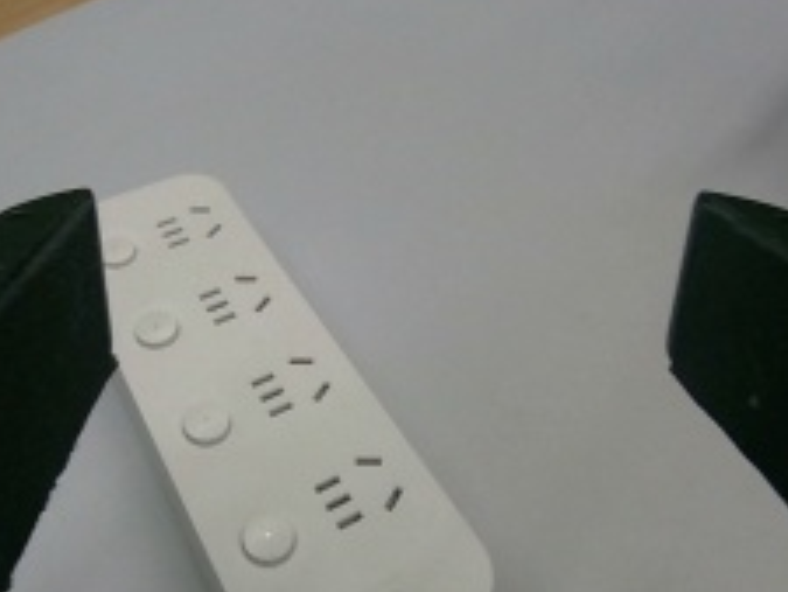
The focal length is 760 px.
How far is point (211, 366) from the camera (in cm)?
24.7
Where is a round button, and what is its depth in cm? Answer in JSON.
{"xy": [267, 534], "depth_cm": 20.7}
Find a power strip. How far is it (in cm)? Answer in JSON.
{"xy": [334, 537], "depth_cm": 20.8}
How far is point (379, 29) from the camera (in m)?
0.462
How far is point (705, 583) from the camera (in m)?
0.229
